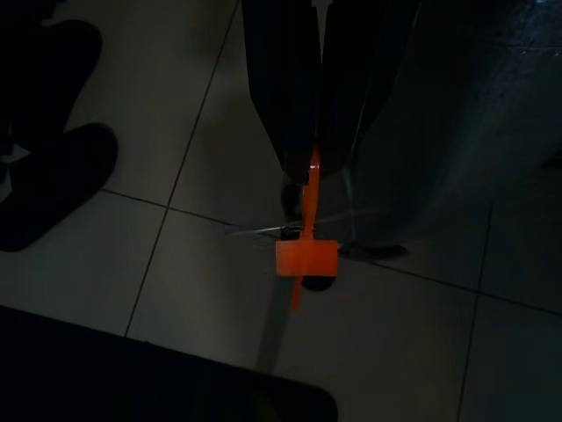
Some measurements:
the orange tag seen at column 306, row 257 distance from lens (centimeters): 11.7
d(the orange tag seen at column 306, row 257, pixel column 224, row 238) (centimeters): 55.5
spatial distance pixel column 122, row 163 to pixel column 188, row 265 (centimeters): 23.8
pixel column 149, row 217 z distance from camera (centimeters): 66.2
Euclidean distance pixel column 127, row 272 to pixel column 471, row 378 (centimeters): 67.3
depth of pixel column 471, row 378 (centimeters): 64.8
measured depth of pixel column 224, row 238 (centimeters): 65.9
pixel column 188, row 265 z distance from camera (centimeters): 65.0
